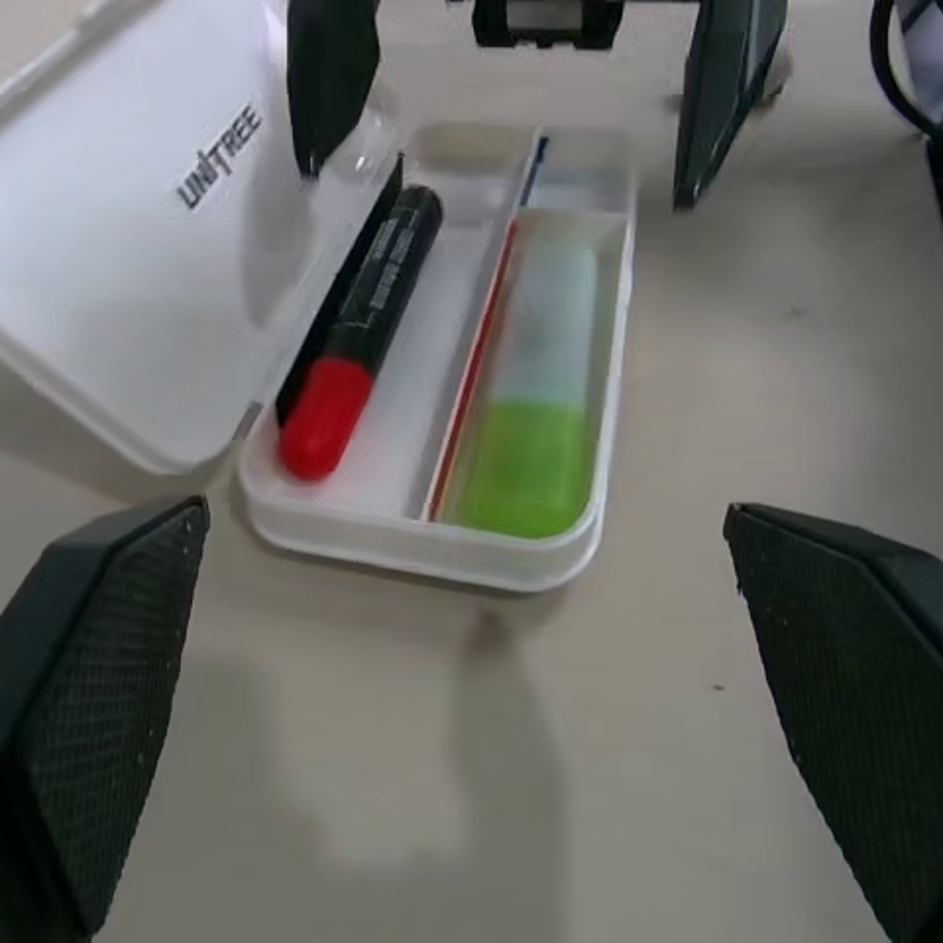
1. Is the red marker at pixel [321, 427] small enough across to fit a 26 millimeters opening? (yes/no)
yes
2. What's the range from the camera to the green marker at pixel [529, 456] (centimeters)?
17.9 centimeters
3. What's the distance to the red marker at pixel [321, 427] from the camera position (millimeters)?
187 millimeters
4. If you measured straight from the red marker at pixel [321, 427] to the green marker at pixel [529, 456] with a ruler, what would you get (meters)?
0.050 meters
